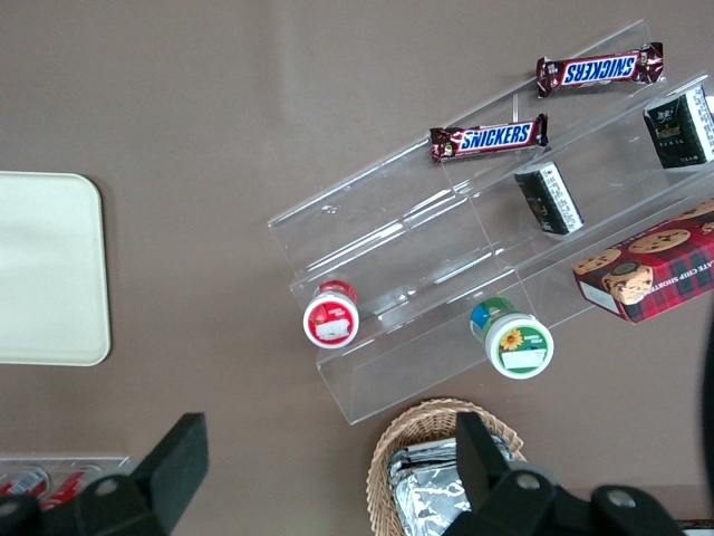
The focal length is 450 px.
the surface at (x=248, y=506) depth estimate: 64.5 centimetres
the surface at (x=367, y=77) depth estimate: 55.1 centimetres
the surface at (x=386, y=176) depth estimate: 56.6 centimetres
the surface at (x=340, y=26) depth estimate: 54.2 centimetres
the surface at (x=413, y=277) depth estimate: 59.2 centimetres
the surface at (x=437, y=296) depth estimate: 58.9 centimetres
